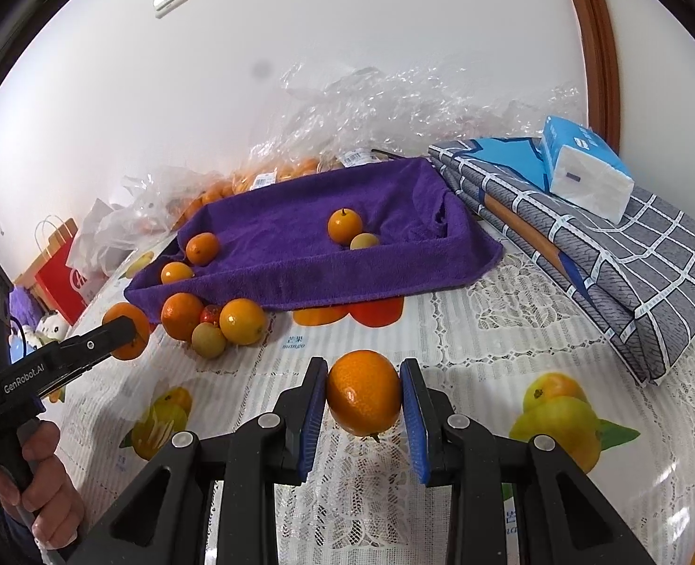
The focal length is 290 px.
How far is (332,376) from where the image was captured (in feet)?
0.361

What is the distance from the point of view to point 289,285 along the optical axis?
0.208m

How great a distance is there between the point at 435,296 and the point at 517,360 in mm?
75

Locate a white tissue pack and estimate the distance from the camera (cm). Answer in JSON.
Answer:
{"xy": [589, 171], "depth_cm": 18.1}

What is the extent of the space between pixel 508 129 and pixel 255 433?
509 millimetres

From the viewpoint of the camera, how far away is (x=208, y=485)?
6.1cm

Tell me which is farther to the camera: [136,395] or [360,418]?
[136,395]

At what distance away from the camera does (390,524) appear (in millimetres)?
90

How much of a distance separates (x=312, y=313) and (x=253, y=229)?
19.0 cm

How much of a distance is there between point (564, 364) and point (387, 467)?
0.376 ft

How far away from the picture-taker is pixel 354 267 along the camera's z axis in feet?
0.640

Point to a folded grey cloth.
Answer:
[631, 265]

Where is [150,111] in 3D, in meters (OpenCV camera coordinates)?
(-0.458, -0.394, 0.461)

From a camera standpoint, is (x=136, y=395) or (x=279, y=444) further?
(x=136, y=395)

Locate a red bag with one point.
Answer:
[65,279]

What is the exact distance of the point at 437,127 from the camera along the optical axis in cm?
39.8

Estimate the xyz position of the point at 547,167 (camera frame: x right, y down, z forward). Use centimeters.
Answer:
(21.8, -13.0, 24.5)

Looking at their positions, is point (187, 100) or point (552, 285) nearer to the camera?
point (552, 285)

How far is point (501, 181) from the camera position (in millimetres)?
210

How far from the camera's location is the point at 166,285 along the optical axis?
9.05 inches
